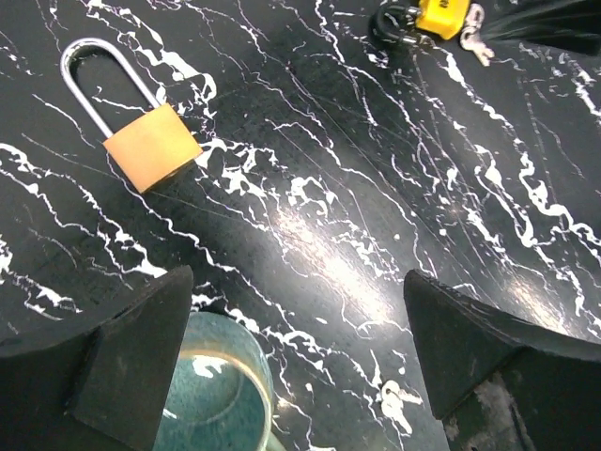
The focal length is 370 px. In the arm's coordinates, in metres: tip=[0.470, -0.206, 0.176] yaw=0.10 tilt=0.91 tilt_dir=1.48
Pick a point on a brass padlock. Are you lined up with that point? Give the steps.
Brass padlock: at (151, 147)
Spot straight below the gripper: (251, 255)
Offset right in the picture: about -0.078 m
Offset up in the picture: about 0.080 m
Picture right, in the arm's axes = (cos(yaw), sin(yaw)) = (cos(0.10), sin(0.10)) = (0.995, 0.100)
Picture up, in the arm's axes = (-sin(yaw), cos(yaw)) = (-0.100, 0.995)
Move = offset right * picture right + offset up * picture up = -0.078 * (0.995, 0.100) + 0.080 * (-0.100, 0.995) = (-0.086, 0.072) m
New position = tip + move = (0.470, -0.206) + (-0.086, 0.072) = (0.384, -0.134) m
Distance to move = sqrt((-0.086)^2 + 0.072^2) = 0.112 m
Lined up (within 0.02 m)? 0.112 >= 0.02, so no
